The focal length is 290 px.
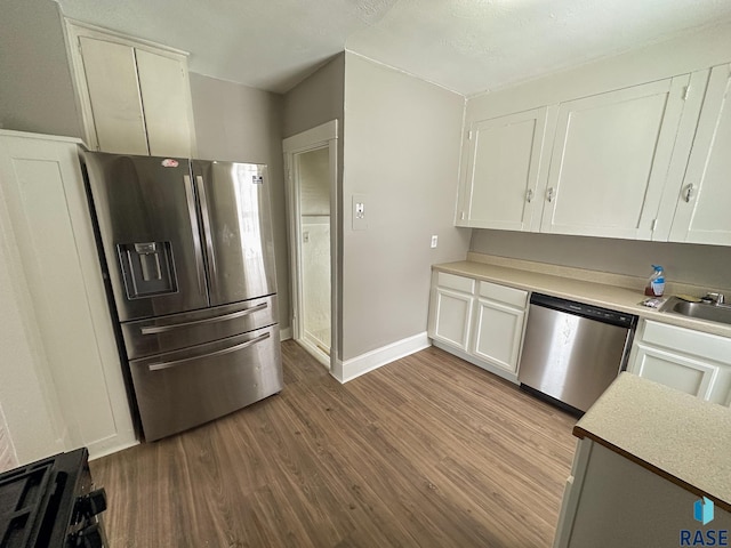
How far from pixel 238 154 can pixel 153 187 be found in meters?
1.23

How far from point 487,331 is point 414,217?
3.98 ft

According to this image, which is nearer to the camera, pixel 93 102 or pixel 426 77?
pixel 93 102

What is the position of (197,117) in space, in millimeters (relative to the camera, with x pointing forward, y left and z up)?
(2371, 1397, 1302)

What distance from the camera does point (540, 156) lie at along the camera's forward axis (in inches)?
91.1

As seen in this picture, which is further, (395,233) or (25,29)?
(395,233)

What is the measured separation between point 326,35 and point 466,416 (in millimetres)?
2739

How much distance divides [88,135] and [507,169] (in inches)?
122

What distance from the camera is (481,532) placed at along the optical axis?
4.45ft

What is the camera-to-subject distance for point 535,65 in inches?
83.2

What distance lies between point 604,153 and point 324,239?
2585 millimetres

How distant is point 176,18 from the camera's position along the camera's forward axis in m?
1.63

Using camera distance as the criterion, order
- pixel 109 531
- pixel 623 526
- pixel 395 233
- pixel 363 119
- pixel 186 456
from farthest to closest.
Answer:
pixel 395 233, pixel 363 119, pixel 186 456, pixel 109 531, pixel 623 526

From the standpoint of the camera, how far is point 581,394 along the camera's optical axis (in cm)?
202

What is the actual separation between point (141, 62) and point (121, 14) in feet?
1.08

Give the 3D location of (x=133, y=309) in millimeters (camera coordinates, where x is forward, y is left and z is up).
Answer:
(1616, 1314, -203)

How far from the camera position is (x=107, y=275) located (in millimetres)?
1604

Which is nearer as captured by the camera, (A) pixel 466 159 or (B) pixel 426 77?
(B) pixel 426 77

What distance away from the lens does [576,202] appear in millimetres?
2195

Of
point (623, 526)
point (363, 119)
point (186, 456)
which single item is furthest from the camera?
point (363, 119)

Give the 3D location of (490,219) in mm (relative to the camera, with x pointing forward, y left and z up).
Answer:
(2715, -1188, 515)

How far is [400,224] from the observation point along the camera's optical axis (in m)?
2.55

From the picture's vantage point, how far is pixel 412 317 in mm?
2895
